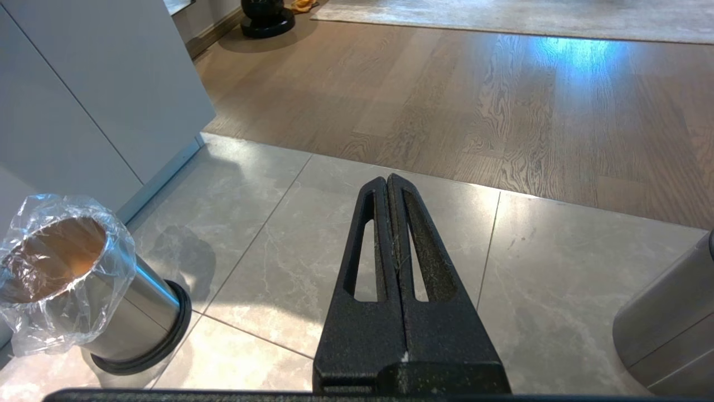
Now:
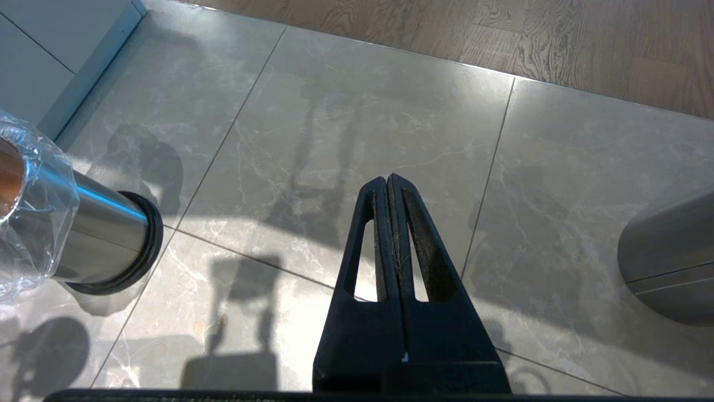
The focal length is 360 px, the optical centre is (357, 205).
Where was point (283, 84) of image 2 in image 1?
[308, 195]
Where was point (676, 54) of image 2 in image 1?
[632, 174]
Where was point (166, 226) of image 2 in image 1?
[194, 311]
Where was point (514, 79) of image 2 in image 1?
[500, 192]
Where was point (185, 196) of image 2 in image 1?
[215, 285]
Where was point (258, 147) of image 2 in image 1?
[283, 244]
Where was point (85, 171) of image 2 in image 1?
hidden
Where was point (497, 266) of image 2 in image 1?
[499, 351]
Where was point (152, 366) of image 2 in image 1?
out of view
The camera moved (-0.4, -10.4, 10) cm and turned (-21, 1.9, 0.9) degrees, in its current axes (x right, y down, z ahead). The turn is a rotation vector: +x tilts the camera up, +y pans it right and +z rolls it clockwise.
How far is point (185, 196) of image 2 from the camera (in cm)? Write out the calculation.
In image 1: (215, 285)
Lens distortion: small
Corrected for the turn = (215, 285) rotated by (21, -1.9, -0.9) degrees = (203, 154)
Disparity in y = 154 − 196 = -42 px
Pixels from centre = 154 − 205 = -51 px
Depth = (focal length × move down − pixels from centre × move ahead) ÷ disparity = (360 × (-10.4) − (-51) × 10) ÷ (-42) = (-3744 − (-510)) ÷ (-42) = -3234 ÷ (-42) = 77.0 cm
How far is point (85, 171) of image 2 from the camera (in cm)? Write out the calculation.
In image 1: hidden, so can't triangulate
Estimated depth ≈ 81.0 cm
